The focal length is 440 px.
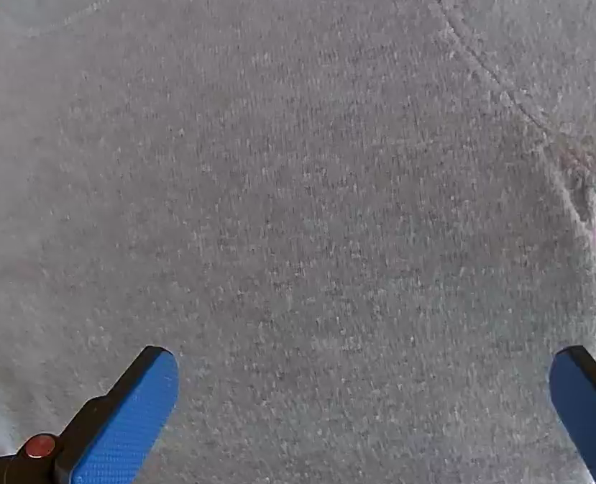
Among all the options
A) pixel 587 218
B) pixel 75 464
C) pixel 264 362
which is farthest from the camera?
pixel 264 362

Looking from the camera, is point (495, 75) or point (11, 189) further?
point (11, 189)

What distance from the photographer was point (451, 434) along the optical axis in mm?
143

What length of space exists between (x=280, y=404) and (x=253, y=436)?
1.9 centimetres

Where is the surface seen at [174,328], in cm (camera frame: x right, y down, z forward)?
(-5.1, 3.5, 17.3)

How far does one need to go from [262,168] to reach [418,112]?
0.063m

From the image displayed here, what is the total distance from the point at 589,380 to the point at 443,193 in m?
0.087

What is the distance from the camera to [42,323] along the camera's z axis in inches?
7.64

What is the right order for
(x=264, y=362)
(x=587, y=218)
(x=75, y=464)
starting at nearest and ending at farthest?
(x=75, y=464)
(x=587, y=218)
(x=264, y=362)

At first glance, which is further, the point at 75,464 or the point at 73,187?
the point at 73,187

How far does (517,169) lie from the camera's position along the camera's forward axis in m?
0.141

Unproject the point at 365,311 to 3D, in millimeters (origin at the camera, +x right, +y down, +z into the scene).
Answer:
(24, 24, 154)

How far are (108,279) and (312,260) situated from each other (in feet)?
0.307

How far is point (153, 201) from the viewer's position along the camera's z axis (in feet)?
0.590

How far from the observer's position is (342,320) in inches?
6.13

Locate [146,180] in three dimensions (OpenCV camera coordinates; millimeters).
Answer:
(-66, -25, 181)

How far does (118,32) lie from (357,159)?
0.143 metres

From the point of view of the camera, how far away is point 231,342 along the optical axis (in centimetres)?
16.6

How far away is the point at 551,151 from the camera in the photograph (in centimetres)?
13.8

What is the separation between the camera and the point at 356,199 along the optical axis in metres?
0.158

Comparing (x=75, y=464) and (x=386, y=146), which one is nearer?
(x=75, y=464)

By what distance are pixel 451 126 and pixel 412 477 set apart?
0.133 m

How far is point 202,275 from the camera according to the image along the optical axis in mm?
171
